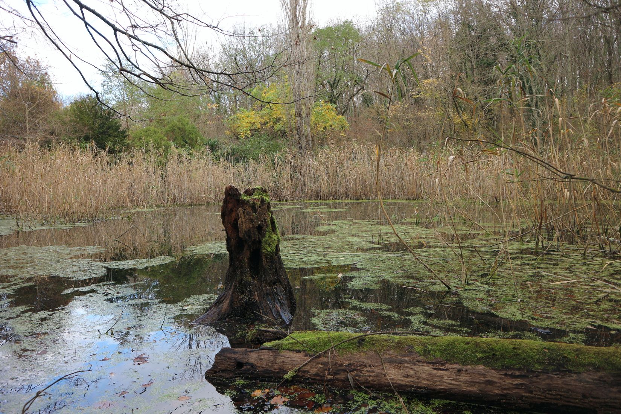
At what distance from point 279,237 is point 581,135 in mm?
2421

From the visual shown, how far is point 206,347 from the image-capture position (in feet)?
5.68

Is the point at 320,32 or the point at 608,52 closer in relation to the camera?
the point at 608,52

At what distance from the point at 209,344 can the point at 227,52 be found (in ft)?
52.1

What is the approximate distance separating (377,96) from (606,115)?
17166 millimetres

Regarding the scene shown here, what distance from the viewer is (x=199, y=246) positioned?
4.09 m

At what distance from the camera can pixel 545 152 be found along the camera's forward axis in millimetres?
3453

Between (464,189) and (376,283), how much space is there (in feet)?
11.7

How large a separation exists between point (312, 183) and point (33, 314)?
23.8 ft

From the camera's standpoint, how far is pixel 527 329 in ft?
5.86

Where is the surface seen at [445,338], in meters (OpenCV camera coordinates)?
(0.44, 0.43, 1.35)

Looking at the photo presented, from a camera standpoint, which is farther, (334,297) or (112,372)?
(334,297)

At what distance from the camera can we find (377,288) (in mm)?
2533

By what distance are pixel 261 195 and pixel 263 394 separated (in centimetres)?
110

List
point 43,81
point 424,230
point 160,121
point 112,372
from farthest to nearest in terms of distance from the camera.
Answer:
point 160,121
point 424,230
point 43,81
point 112,372

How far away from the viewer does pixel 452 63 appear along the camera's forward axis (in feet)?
42.5

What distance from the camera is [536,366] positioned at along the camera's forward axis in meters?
1.19

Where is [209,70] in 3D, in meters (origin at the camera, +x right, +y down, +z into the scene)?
(-0.72, -0.98, 2.95)

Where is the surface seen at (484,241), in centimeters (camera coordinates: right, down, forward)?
(162, 32, 382)

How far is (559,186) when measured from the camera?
309cm

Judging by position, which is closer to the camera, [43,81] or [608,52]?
[43,81]

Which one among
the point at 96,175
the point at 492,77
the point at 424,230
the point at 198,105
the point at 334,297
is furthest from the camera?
the point at 198,105

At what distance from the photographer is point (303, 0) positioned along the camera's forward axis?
435 inches
